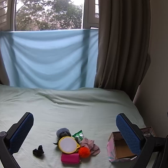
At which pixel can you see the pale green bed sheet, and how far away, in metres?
(59,109), 0.748 metres

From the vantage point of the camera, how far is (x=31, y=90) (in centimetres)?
90.3

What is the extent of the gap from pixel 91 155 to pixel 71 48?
0.977 metres

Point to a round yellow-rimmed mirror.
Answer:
(67, 144)

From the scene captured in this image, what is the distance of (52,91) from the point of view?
88.2 cm

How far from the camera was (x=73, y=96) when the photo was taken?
0.852 metres

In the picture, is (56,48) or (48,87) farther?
(48,87)

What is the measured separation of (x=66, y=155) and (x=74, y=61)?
915 millimetres

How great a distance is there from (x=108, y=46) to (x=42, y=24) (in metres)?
0.739

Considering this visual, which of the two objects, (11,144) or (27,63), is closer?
(11,144)

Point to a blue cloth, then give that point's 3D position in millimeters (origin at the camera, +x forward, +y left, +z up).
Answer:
[49,58], at (1018, 377, 290)

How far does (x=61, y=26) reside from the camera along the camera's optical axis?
904 mm

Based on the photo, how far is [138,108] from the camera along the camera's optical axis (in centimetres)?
96.1

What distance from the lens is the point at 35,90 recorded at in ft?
2.963

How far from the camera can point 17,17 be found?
29.84 inches

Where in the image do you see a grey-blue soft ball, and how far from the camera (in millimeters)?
[62,132], 509 millimeters

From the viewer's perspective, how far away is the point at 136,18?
70.4 centimetres

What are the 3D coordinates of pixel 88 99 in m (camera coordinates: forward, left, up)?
(0.852, -0.041, -0.139)

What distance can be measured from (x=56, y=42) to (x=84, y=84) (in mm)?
610

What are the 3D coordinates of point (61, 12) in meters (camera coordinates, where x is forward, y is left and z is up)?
(0.831, 0.227, 0.774)

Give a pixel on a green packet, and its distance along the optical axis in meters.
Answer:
(78, 135), 0.538 meters

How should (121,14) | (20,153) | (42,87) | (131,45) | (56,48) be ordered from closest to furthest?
(20,153) → (121,14) → (131,45) → (56,48) → (42,87)

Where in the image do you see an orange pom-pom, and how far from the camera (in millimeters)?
(84,152), 426 millimeters
